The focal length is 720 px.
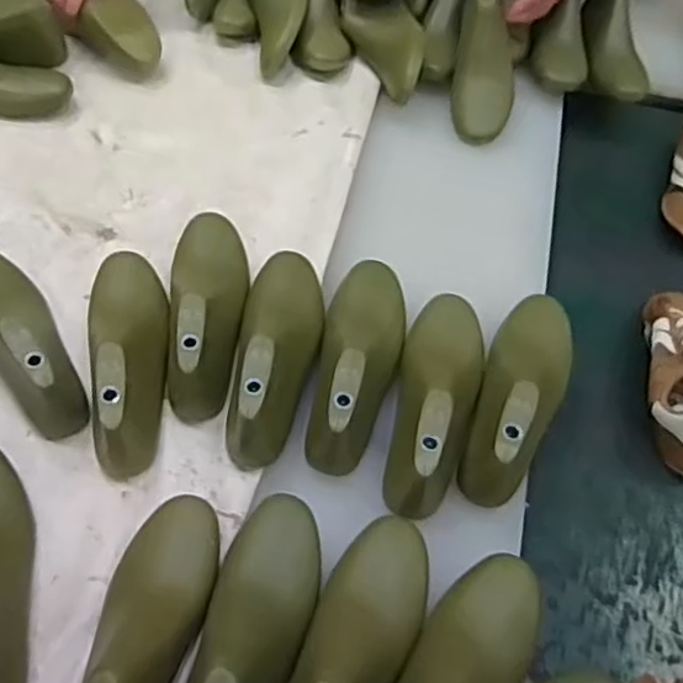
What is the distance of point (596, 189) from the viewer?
1008 millimetres

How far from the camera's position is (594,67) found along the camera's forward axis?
1015mm

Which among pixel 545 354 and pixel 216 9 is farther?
pixel 216 9

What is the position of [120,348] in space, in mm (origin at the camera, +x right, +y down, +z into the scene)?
(-183, 6, 585)

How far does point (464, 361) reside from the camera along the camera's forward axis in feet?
2.207

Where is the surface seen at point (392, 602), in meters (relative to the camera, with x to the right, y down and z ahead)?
(0.037, 0.193, 0.530)

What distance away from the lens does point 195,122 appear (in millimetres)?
889

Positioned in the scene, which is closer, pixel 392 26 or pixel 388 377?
pixel 388 377

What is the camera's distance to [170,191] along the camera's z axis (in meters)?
0.814

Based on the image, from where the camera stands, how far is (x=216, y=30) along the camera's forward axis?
0.986 m

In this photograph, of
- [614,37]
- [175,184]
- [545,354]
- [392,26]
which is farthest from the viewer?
[614,37]

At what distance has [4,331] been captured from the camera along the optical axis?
1.930 ft

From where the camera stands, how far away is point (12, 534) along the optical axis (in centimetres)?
55.5

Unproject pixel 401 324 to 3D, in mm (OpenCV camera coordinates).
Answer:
(57, -16, 705)

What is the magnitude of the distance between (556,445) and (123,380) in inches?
16.86

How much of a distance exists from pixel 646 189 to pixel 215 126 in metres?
0.572

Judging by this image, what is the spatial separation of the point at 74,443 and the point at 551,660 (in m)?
0.448

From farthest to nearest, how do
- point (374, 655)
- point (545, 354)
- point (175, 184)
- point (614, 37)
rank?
point (614, 37) → point (175, 184) → point (545, 354) → point (374, 655)

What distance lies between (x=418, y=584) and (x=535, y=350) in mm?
234

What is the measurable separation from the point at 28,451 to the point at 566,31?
0.875 metres

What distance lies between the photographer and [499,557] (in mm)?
585

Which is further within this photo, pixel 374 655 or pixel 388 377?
pixel 388 377

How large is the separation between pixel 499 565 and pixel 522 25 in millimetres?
730
